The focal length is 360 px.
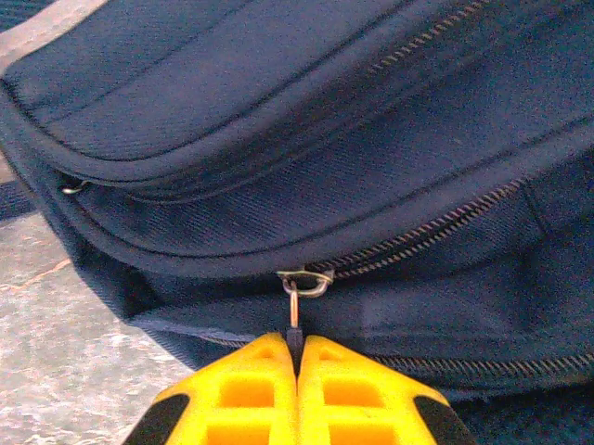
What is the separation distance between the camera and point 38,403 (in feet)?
0.583

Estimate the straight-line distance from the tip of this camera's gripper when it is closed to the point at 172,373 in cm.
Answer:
9.9

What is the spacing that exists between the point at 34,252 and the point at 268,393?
0.189m

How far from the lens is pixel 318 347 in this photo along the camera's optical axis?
0.083 m

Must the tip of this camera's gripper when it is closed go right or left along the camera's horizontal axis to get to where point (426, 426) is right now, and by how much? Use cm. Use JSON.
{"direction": "right", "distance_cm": 1.9}

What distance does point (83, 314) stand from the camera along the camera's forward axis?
182 millimetres

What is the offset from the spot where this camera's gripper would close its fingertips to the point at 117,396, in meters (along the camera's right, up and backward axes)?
(-0.086, -0.048, -0.075)

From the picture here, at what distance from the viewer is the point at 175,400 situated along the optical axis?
62 mm

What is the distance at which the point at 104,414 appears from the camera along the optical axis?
16.8 centimetres

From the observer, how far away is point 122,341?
0.570 feet

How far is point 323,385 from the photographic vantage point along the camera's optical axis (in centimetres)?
6.9

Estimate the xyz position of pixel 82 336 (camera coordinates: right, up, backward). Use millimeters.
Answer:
(-109, -59, -180)

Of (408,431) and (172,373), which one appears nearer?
(408,431)

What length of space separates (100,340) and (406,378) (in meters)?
0.163

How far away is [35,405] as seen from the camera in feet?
0.583

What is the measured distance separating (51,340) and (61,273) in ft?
0.111

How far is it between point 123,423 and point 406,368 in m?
0.135

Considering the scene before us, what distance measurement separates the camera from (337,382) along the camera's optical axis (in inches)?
2.79

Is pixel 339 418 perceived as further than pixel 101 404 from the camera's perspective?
No

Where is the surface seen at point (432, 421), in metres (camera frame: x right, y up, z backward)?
(0.021, -0.032, -0.057)

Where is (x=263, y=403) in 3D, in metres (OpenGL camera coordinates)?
(-0.007, -0.036, -0.071)

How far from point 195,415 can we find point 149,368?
0.127 meters

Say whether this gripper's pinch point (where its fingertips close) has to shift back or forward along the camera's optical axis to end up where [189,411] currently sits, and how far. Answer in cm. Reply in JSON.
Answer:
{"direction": "back", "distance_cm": 3.4}

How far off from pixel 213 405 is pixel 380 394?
30 millimetres

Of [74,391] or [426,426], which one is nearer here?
[426,426]
